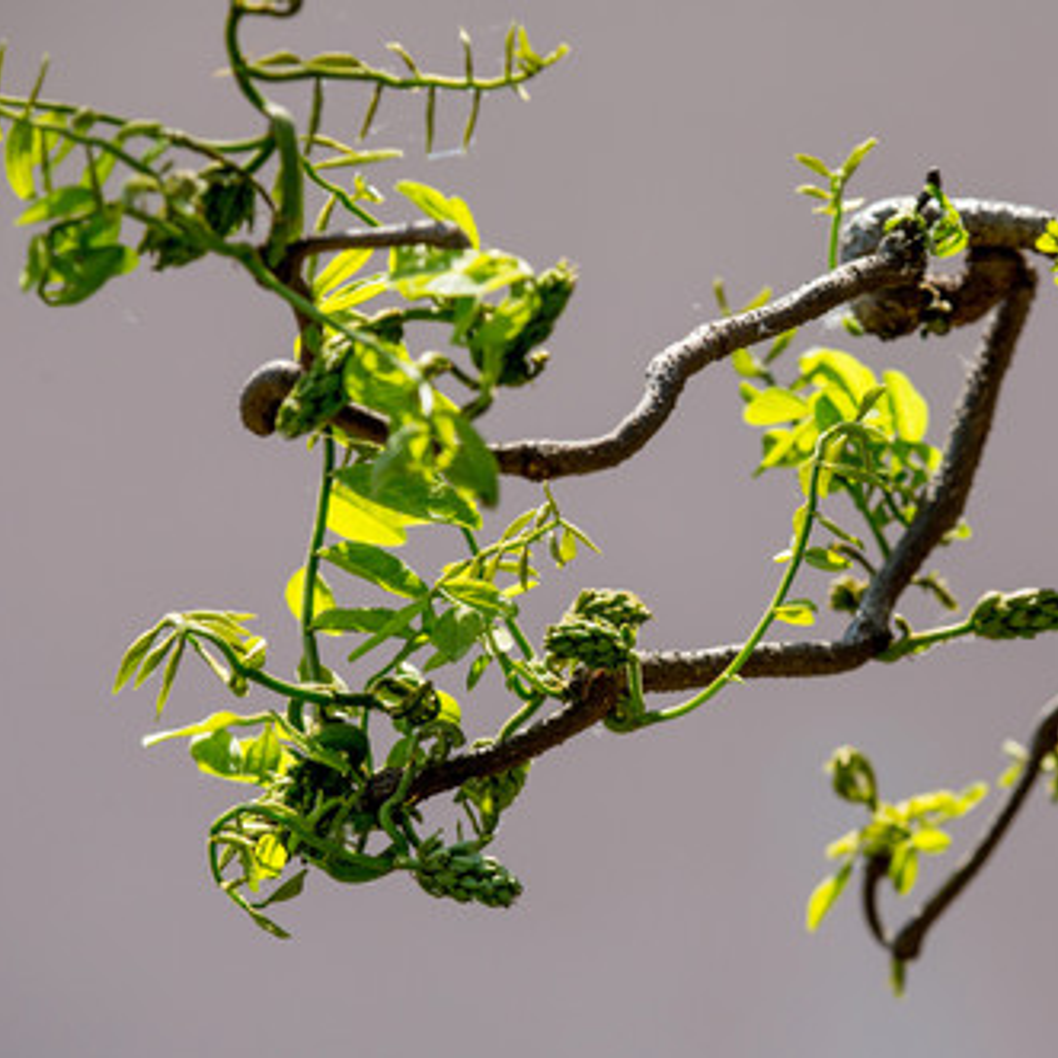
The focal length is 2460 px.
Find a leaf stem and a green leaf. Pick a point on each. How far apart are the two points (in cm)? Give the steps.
Leaf stem: pixel (314, 567), depth ≈ 59.8 cm
Green leaf: pixel (407, 493), depth ≈ 58.6 cm
Gap across the image ≈ 3.0 cm
Depth gap = 59.8 − 58.6 = 1.2 cm
Total distance = √(gap across the image² + depth gap²) = √(3.0² + 1.2²) = 3.2 cm
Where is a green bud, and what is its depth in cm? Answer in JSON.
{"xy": [1040, 612], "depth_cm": 64.0}
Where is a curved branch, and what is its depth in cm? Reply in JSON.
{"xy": [714, 350], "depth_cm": 57.9}
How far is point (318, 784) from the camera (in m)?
0.602
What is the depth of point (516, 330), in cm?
51.7
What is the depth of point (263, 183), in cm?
52.4
